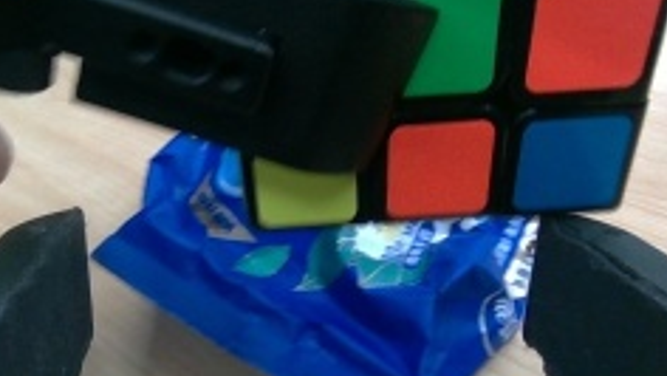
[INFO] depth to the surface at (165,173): 9.2 inches
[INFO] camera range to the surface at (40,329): 3.5 inches
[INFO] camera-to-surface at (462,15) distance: 2.7 inches
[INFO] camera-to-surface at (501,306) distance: 7.8 inches
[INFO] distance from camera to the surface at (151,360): 8.0 inches
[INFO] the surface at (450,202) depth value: 3.1 inches
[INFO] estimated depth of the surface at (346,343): 6.8 inches
